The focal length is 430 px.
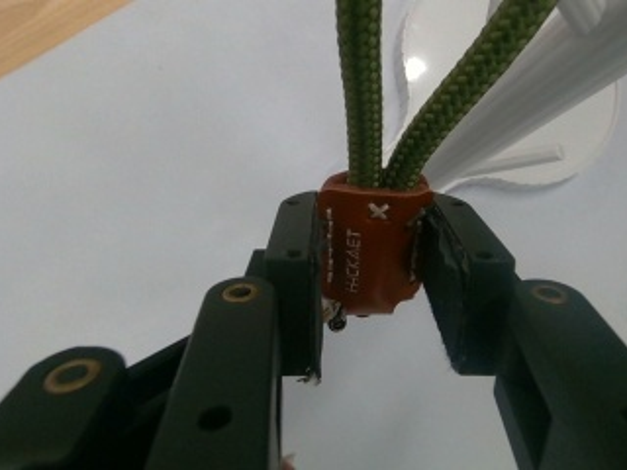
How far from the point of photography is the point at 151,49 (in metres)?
0.259

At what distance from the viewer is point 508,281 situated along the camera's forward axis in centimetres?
7.6

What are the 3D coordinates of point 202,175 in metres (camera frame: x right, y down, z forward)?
(-0.064, -0.035, 0.254)

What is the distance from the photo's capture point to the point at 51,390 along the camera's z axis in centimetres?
5.9

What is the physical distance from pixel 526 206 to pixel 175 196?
0.228 meters

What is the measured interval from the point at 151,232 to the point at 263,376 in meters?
0.206

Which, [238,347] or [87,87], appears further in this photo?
[87,87]

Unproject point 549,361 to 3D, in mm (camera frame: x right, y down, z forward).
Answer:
(34, 18, 59)

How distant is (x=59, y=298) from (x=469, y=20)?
308mm

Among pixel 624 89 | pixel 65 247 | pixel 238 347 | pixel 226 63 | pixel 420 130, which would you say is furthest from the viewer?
pixel 624 89

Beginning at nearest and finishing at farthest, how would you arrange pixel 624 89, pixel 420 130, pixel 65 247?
pixel 420 130
pixel 65 247
pixel 624 89

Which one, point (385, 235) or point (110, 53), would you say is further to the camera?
point (110, 53)

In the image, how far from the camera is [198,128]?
257 millimetres

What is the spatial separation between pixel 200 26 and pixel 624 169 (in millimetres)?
313

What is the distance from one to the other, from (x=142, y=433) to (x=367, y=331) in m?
0.200

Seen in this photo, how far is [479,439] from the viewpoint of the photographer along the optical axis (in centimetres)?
25.4

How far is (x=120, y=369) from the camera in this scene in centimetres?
6.4

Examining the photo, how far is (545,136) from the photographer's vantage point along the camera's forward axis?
0.277m

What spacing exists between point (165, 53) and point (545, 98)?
229 millimetres

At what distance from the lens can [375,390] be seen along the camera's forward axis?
250 mm

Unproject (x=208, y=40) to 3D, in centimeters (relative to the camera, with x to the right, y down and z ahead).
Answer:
(-6.4, -12.0, 26.5)

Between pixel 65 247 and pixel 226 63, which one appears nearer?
pixel 65 247

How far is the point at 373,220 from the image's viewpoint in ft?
0.323
